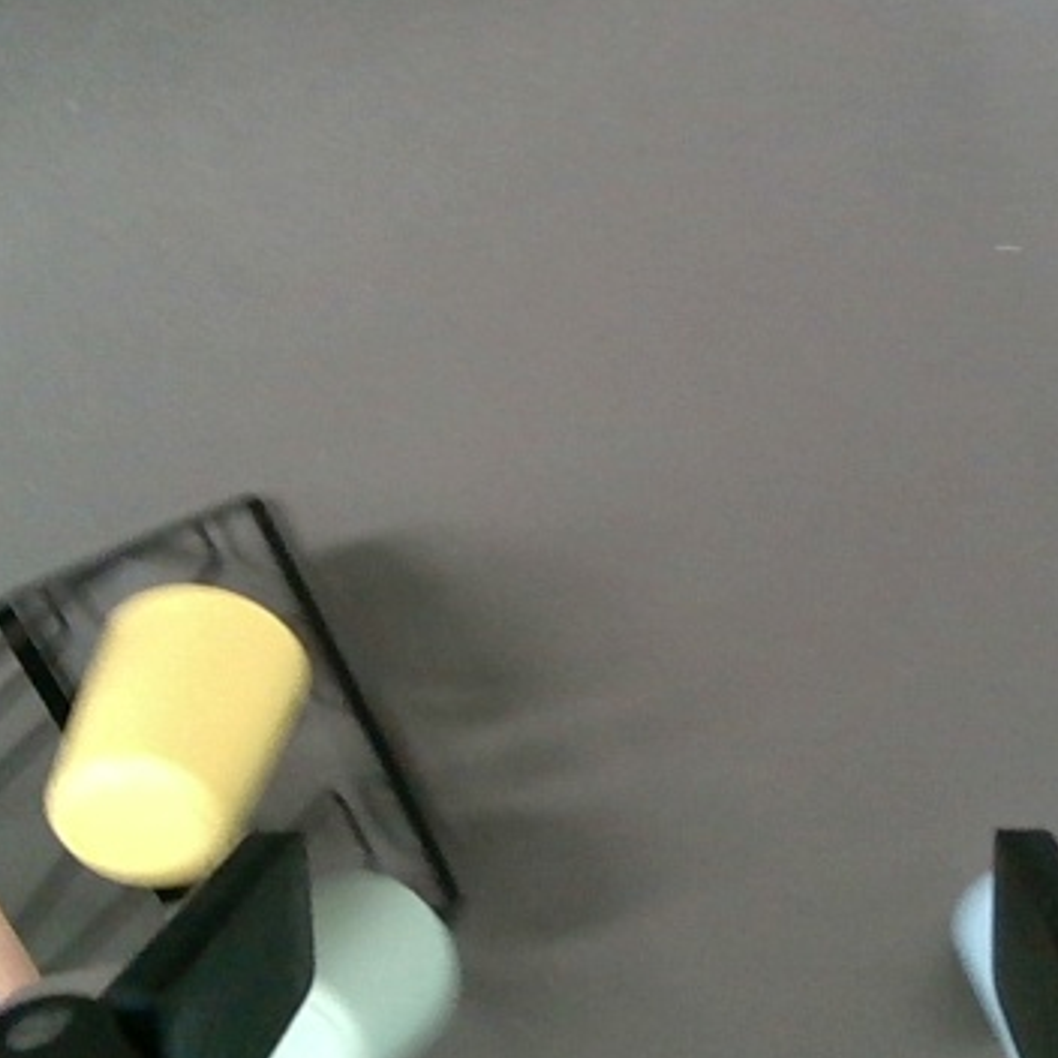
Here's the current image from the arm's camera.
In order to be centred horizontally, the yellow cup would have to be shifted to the right.
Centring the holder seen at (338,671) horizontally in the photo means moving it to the right.
